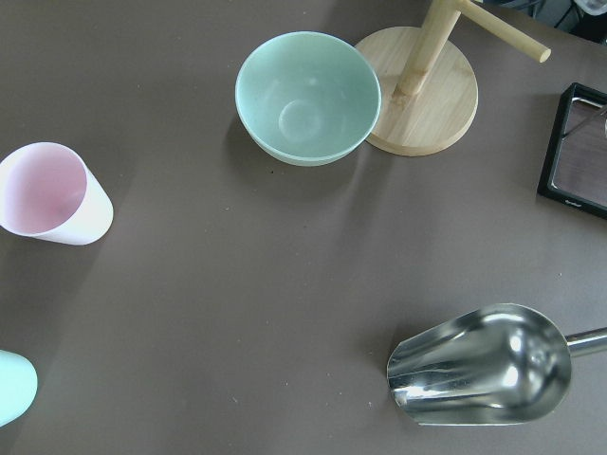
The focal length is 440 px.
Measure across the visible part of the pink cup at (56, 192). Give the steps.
Real size ≈ 7.8 cm
Edges: (56, 143), (56, 241)
Size in pixels = 241 − 143 = 98 px
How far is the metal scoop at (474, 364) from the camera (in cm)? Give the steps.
Real size ≈ 15.1 cm
Edges: (388, 367), (570, 362)
Size in pixels = √((570 − 388)² + (367 − 362)²) = 182 px
Distance from the camera = focal length × real size / size in pixels = 440 × 15.1 / 182 = 36.5 cm
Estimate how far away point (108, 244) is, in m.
0.411
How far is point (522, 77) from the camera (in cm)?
48.3
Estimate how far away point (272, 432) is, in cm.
37.7
